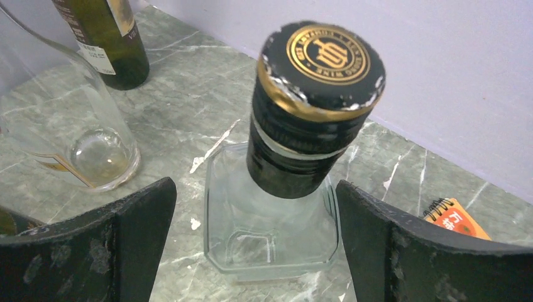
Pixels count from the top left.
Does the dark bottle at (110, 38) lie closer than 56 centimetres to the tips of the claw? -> Yes.
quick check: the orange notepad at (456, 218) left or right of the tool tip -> Right.
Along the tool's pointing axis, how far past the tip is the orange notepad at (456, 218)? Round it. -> 0.07 metres.
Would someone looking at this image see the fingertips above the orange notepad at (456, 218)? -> Yes.
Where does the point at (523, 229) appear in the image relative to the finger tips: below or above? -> Below.
